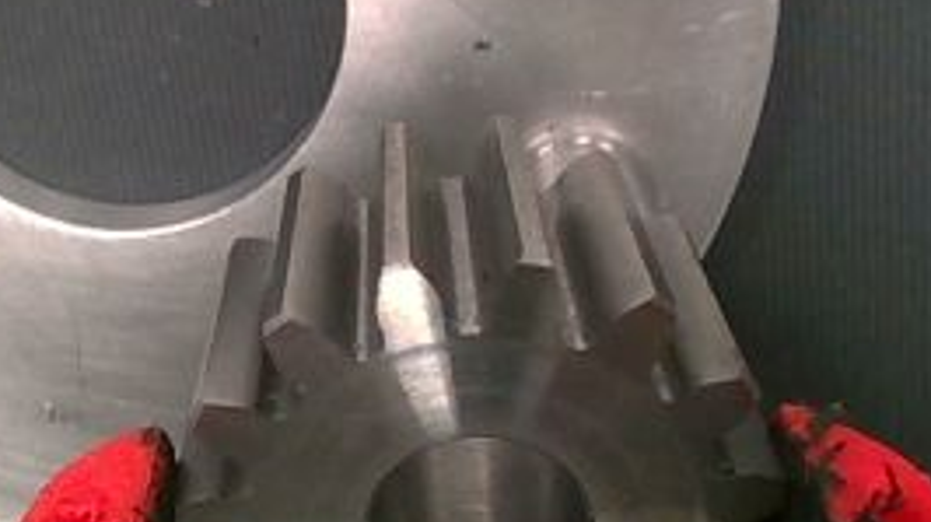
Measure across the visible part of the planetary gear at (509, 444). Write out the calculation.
Actual span ~ 3.9 cm
Endpoints: (197, 389), (783, 493)
Span in pixels = sqrt((783 - 197)**2 + (493 - 389)**2) = 595 px
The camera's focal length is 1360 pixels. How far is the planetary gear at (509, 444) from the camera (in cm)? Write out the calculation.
Distance from the camera = focal length * actual span / span in pixels = 1360 * 3.9 / 595 = 8.9 cm
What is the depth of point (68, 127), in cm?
14.8
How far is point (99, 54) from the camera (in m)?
0.145
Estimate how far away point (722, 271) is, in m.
0.150
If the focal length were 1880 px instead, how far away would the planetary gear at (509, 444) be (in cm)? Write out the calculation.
Distance from the camera = focal length * actual span / span in pixels = 1880 * 3.9 / 595 = 12.3 cm
